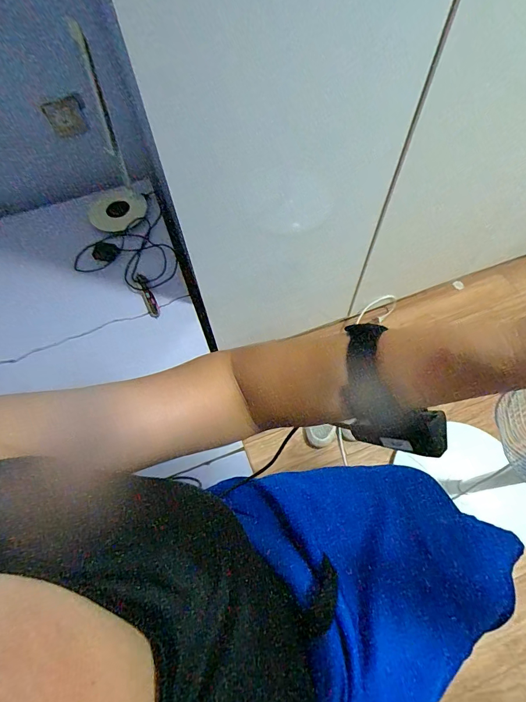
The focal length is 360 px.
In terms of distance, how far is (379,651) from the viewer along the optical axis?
45.9 cm

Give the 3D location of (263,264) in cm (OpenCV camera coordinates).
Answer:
(0.2, -24.6, 103.4)

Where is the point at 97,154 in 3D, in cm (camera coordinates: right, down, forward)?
(-41.6, -49.3, 91.2)

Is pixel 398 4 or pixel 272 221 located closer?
pixel 398 4

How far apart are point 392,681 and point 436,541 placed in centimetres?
19.2

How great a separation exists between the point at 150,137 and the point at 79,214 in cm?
28.4

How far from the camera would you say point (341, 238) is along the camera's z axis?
90.4cm

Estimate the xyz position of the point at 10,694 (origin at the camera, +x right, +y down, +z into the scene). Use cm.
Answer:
(-10.5, 14.2, 15.0)

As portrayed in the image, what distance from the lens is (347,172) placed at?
0.736 meters

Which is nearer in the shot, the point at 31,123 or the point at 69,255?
the point at 31,123

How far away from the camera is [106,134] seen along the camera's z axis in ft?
2.802

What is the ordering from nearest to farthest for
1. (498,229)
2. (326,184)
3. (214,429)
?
(214,429), (326,184), (498,229)

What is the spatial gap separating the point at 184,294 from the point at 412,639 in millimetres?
771

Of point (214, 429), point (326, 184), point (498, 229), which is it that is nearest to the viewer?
point (214, 429)

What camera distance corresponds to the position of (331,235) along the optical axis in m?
0.892

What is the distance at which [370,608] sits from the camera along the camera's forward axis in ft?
1.592

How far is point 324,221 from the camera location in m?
0.859

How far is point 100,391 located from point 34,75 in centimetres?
75.9

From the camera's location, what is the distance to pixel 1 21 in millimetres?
567

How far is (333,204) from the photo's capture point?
0.809 m

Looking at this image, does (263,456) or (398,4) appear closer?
(398,4)

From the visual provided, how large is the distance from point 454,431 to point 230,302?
0.757 metres

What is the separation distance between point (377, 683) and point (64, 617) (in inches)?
17.29
